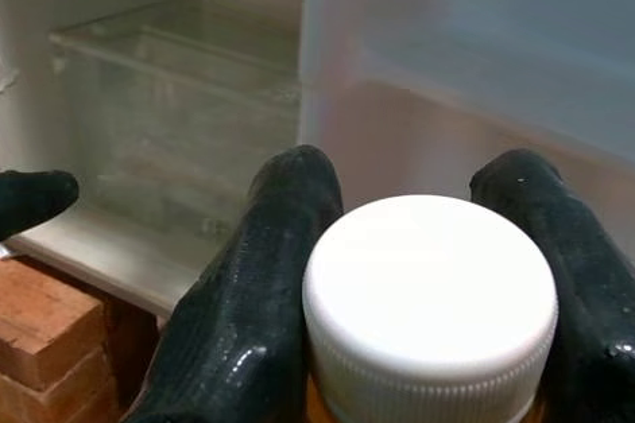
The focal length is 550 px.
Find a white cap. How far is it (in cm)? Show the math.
Pixel: (430, 309)
Opposite edges: (309, 332), (553, 332)
Size in pixels = 553 - 309 = 244 px
True size ≈ 2.6 cm
Depth = focal length * true size / size in pixels = 550 * 2.6 / 244 = 5.9 cm
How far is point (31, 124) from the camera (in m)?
0.614
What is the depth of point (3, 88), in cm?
57.3
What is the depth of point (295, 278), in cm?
6.4
